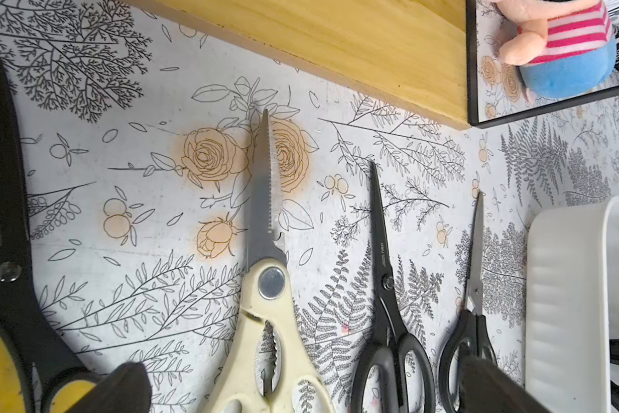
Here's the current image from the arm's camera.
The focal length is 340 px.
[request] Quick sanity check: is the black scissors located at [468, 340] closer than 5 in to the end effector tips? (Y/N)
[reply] N
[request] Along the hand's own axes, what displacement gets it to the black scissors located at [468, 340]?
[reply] right 5.2 in, then down 5.3 in, then forward 4.8 in
